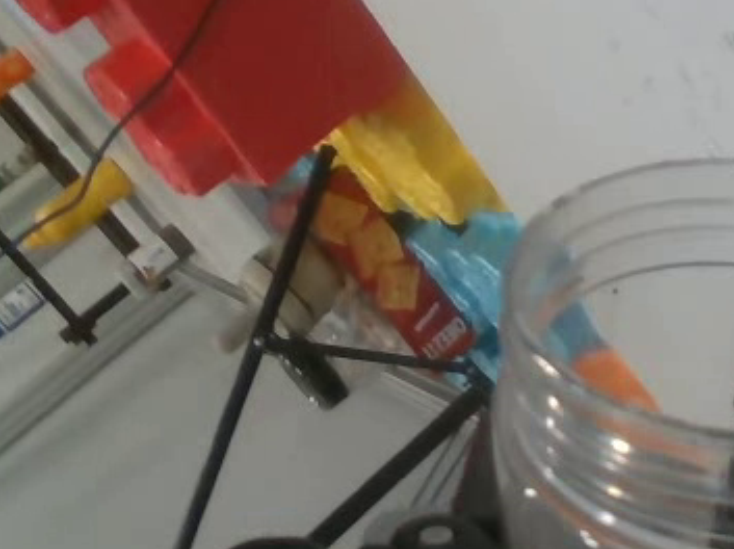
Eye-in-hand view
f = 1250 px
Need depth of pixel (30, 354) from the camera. around 302.8 centimeters
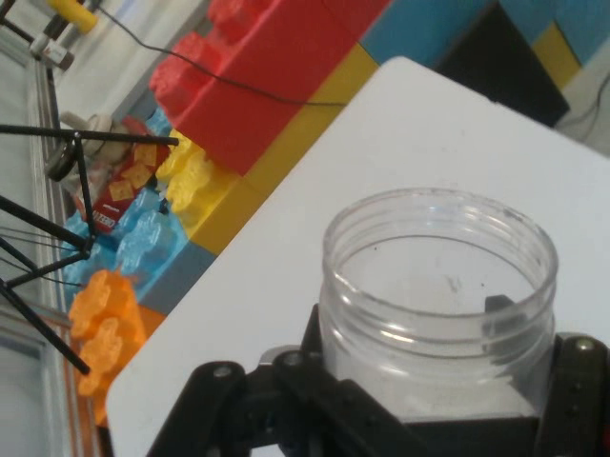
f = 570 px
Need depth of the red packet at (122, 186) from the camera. around 108.6 centimeters
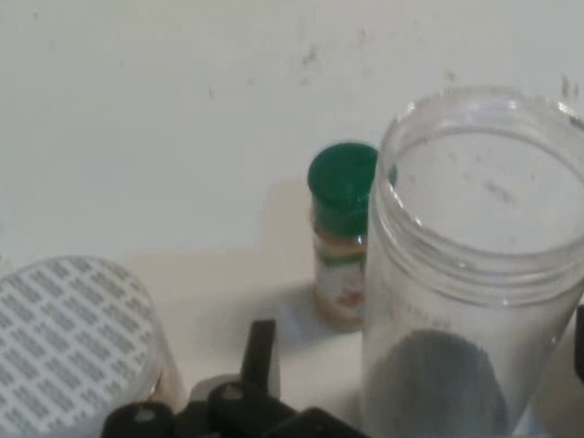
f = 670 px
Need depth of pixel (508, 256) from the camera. around 15.8 centimeters
